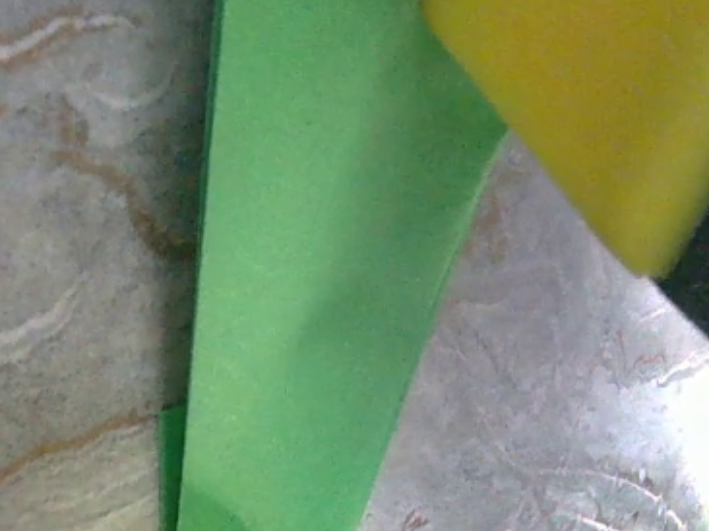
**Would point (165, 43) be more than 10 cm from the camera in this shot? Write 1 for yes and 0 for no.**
0

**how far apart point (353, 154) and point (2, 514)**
4.7 cm.

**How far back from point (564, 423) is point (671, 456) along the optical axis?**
6.9 cm.

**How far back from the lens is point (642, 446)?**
20.0 cm.

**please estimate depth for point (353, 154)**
7.9 cm.

